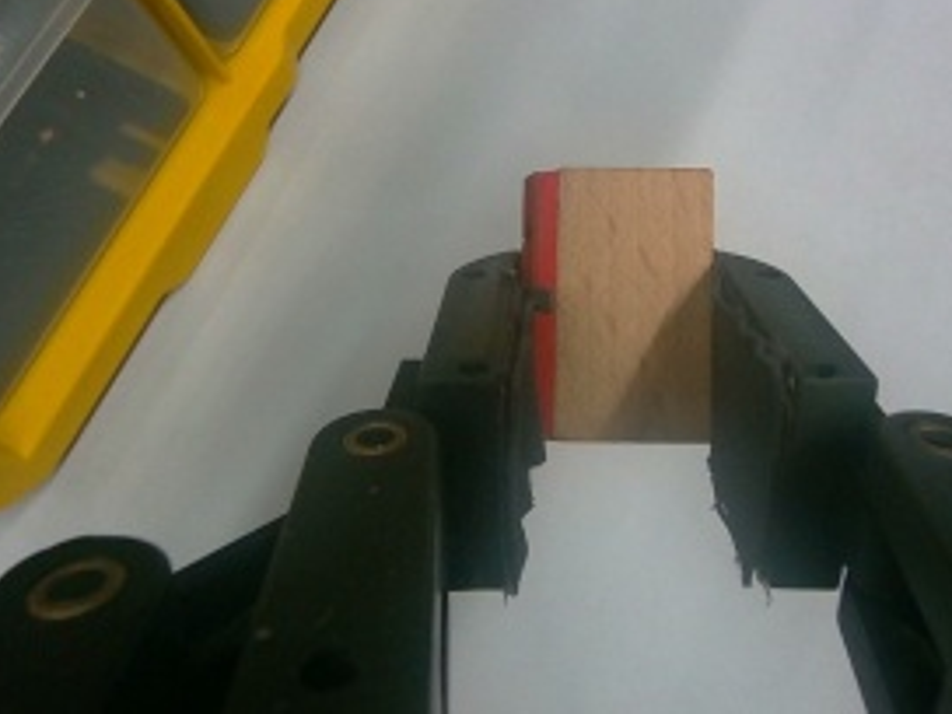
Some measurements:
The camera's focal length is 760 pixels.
<question>vertically in the picture, does the small wooden block at (631, 302) go down or up to reach the yellow drawer organizer at (61, 22)?</question>
<answer>up</answer>
<question>Benchmarked against the small wooden block at (631, 302), is the yellow drawer organizer at (61, 22) farther or closer from the viewer's standpoint?</question>
<answer>farther</answer>
<question>Which way across the photo must the small wooden block at (631, 302) be dragged so that it reaches the yellow drawer organizer at (61, 22)? Answer right or left.</question>
<answer>left</answer>
<question>In terms of width, is the small wooden block at (631, 302) smaller than 4.3 centimetres? Write 1 for yes and 0 for no.</question>
<answer>1</answer>
